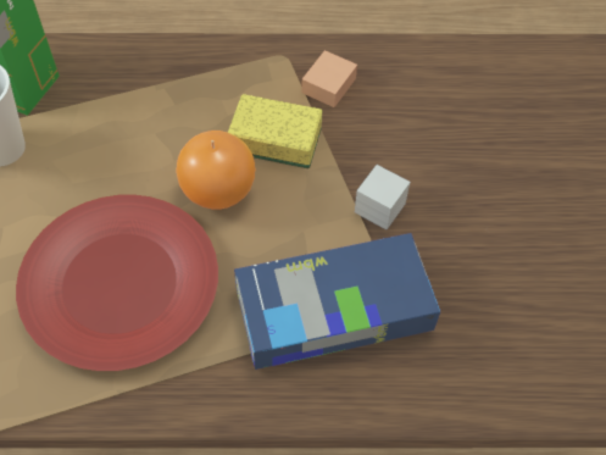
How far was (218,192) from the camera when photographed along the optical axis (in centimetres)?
82.0

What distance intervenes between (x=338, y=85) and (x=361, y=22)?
1.25 meters

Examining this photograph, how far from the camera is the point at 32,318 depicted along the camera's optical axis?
2.573 ft

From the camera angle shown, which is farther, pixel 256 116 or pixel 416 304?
pixel 256 116

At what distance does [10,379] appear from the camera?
765 millimetres

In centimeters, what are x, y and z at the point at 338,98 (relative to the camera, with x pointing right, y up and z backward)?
(4.0, 14.7, -94.5)

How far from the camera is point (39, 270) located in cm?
81.5

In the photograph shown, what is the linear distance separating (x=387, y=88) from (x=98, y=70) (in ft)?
1.12

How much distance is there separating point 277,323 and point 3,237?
0.31m

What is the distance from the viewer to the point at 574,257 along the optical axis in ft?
2.79

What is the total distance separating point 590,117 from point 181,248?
48.8 centimetres

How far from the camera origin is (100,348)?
0.77 m

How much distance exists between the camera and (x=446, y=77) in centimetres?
97.9

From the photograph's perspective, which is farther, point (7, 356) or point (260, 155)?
point (260, 155)

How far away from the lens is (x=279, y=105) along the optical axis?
2.966 ft

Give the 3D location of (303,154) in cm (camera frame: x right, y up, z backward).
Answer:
(0.0, 7.8, -88.0)
